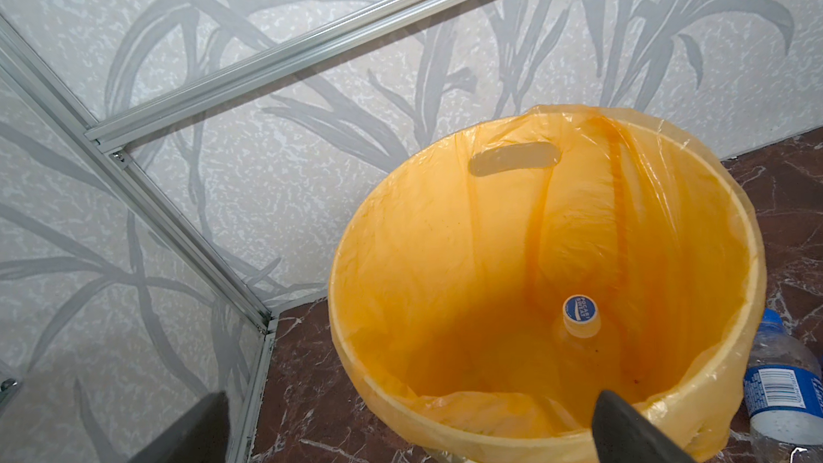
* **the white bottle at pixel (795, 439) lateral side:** right
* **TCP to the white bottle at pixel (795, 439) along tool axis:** 0.132 metres
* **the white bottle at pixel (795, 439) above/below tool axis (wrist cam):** down by 0.223 metres
